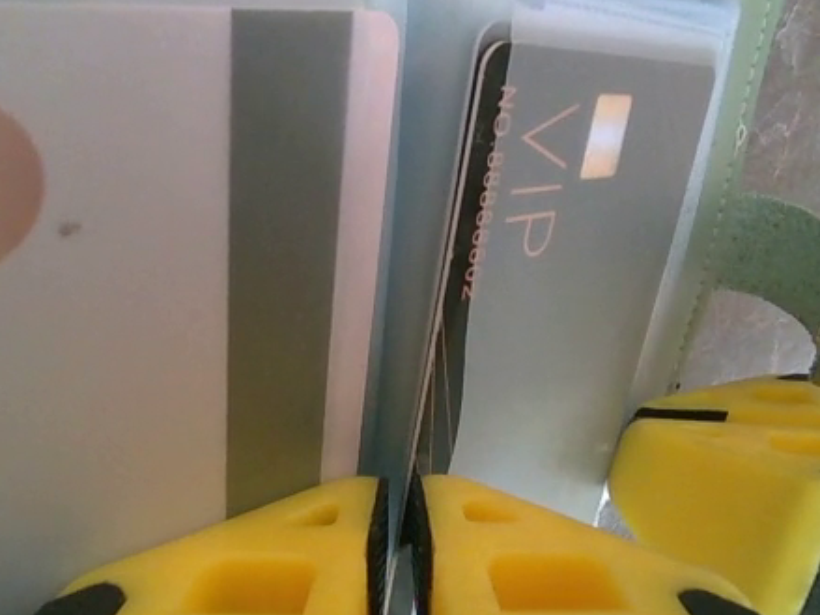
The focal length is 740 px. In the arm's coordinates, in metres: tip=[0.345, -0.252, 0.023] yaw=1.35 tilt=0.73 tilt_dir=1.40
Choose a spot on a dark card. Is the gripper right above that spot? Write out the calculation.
Dark card: at (477, 238)
Where the gripper would land: (384, 497)
Offset right in the image ≈ 0.016 m
Offset up in the image ≈ 0.032 m
Image right, in the arm's axes = (cos(yaw), sin(yaw)) = (cos(1.35), sin(1.35)) = (0.219, 0.976)
Image up, in the arm's axes = (-sin(yaw), cos(yaw)) = (-0.976, 0.219)
Move = offset right × image right + offset up × image up = 0.016 × (0.219, 0.976) + 0.032 × (-0.976, 0.219) = (-0.028, 0.023) m
Target = tip + move = (0.345, -0.252) + (-0.028, 0.023) = (0.317, -0.229) m
Length of the move = √((-0.028)² + 0.023²) = 0.036 m
Lined up (within 0.02 m)? 0.036 ≥ 0.02, so no
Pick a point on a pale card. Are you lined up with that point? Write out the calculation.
Pale card: at (83, 273)
Where the gripper would land: (384, 497)
Offset right in the image ≈ -0.031 m
Offset up in the image ≈ 0.043 m
Image right, in the arm's axes = (cos(yaw), sin(yaw)) = (cos(1.35), sin(1.35)) = (0.219, 0.976)
Image up, in the arm's axes = (-sin(yaw), cos(yaw)) = (-0.976, 0.219)
Move = offset right × image right + offset up × image up = -0.031 × (0.219, 0.976) + 0.043 × (-0.976, 0.219) = (-0.049, -0.021) m
Target = tip + move = (0.345, -0.252) + (-0.049, -0.021) = (0.296, -0.273) m
Length of the move = √((-0.049)² + (-0.021)²) = 0.053 m
Lined up (within 0.02 m)? 0.053 ≥ 0.02, so no
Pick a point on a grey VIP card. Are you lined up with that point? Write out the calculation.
Grey VIP card: at (604, 273)
Where the gripper would land: (384, 497)
Offset right in the image ≈ 0.046 m
Offset up in the image ≈ 0.017 m
Image right, in the arm's axes = (cos(yaw), sin(yaw)) = (cos(1.35), sin(1.35)) = (0.219, 0.976)
Image up, in the arm's axes = (-sin(yaw), cos(yaw)) = (-0.976, 0.219)
Move = offset right × image right + offset up × image up = 0.046 × (0.219, 0.976) + 0.017 × (-0.976, 0.219) = (-0.007, 0.049) m
Target = tip + move = (0.345, -0.252) + (-0.007, 0.049) = (0.338, -0.203) m
Length of the move = √((-0.007)² + 0.049²) = 0.049 m
Lined up (within 0.02 m)? 0.049 ≥ 0.02, so no
